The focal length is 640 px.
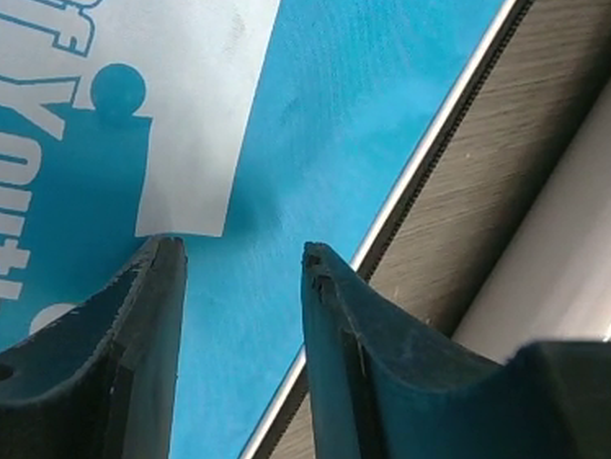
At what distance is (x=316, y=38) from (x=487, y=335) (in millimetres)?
155

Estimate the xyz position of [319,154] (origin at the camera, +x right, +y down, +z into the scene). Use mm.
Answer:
(3, -20, 168)

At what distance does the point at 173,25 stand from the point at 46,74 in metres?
0.028

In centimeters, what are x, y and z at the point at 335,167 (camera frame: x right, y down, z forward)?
(0.8, -1.7, 17.3)

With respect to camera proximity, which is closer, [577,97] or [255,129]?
[255,129]

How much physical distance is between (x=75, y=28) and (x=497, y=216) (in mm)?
210

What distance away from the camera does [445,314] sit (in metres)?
0.293

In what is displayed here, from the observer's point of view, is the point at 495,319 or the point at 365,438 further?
the point at 495,319

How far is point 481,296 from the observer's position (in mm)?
270

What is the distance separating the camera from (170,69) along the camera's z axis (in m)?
0.135

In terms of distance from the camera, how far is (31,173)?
12.9 centimetres

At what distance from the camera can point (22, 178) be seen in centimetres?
12.9

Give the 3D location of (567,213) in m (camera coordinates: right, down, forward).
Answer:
(0.099, -0.007, 0.252)

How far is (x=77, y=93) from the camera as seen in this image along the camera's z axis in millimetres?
126

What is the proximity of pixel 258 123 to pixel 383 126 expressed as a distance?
4.0 cm

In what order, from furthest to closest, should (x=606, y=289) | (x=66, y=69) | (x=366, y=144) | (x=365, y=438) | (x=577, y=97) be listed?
(x=577, y=97) > (x=606, y=289) > (x=366, y=144) > (x=66, y=69) > (x=365, y=438)

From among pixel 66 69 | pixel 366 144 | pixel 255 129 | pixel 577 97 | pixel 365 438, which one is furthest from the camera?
pixel 577 97

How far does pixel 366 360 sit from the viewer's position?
0.270 feet

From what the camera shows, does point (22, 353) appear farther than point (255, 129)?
No

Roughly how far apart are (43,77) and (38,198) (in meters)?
0.027

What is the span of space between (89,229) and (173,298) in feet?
0.092

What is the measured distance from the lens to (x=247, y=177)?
15.9 cm

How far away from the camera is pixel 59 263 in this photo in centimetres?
14.3
